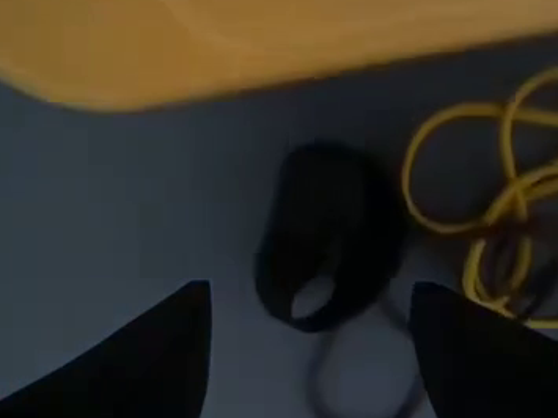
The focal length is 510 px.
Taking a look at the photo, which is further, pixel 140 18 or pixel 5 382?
pixel 5 382

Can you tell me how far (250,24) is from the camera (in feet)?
0.450

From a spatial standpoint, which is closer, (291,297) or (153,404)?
(153,404)

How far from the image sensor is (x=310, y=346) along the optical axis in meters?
0.156

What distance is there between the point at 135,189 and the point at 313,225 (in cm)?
5.5

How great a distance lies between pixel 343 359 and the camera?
0.155 meters

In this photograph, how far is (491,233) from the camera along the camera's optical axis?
138mm

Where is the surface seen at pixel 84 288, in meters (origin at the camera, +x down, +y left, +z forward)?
(0.025, 0.062, 0.161)

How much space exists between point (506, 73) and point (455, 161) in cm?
2.6

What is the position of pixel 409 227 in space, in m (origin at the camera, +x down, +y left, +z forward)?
(0.005, -0.037, 0.145)

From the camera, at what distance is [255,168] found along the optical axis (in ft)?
0.489

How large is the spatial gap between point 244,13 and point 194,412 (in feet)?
0.330

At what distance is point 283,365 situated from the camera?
0.517ft

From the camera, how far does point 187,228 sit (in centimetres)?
15.4

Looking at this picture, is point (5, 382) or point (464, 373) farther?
point (5, 382)

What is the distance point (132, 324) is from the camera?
0.080m

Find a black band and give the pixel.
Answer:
(327, 249)

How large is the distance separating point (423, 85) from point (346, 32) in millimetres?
26
